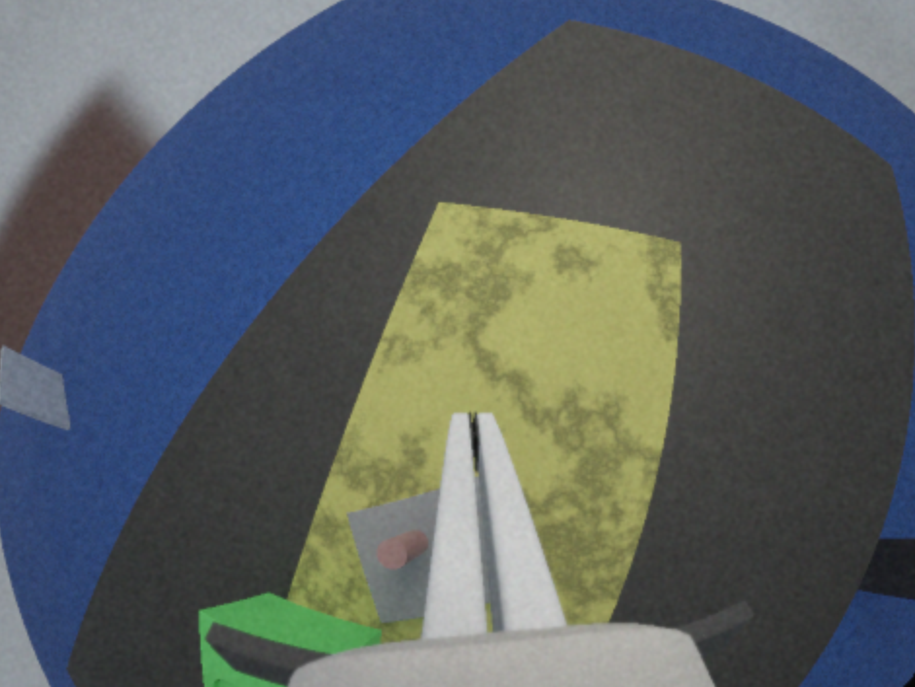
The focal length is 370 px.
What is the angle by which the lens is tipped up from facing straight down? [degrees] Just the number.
23
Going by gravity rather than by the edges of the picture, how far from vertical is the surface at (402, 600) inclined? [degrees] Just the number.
90
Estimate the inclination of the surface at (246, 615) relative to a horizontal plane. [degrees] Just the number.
90
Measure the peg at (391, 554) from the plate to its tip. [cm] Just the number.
3.9
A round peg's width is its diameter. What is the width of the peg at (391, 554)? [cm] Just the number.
1.6
